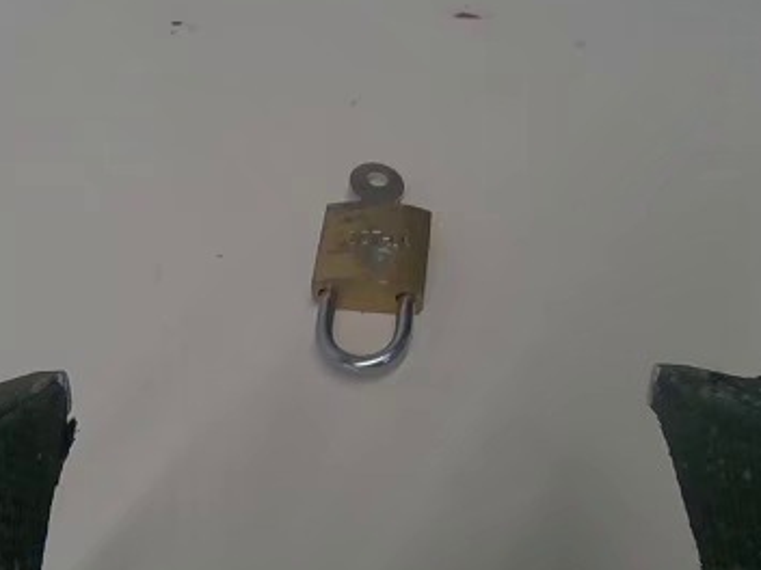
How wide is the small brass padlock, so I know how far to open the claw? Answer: Approximately 0.022 m.
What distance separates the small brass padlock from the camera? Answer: About 0.180 m from the camera.
